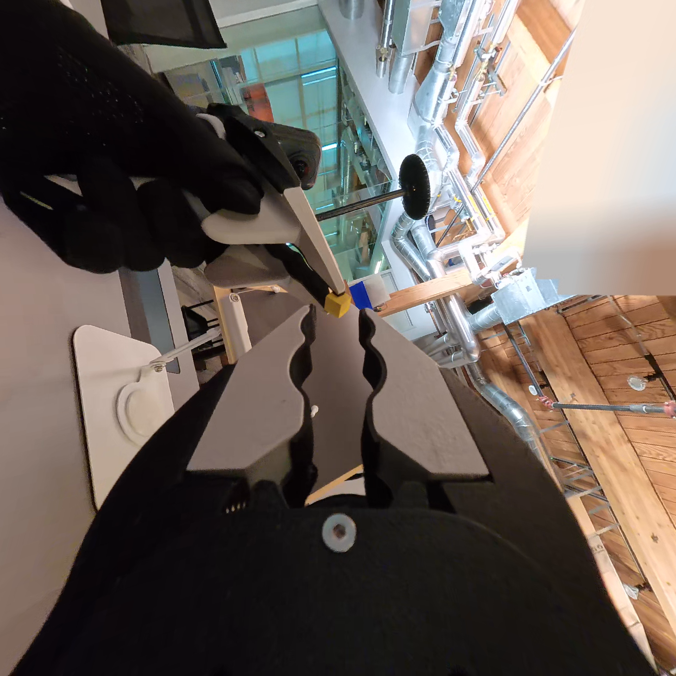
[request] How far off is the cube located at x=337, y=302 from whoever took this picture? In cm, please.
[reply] 15.6 cm
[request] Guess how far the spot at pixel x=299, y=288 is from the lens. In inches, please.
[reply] 7.1 in
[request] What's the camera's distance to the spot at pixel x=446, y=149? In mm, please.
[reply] 2918 mm
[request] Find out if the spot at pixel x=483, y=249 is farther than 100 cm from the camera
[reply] yep
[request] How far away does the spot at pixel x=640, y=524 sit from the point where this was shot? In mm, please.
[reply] 2543 mm
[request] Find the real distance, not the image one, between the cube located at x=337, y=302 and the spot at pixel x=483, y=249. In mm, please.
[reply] 3166 mm
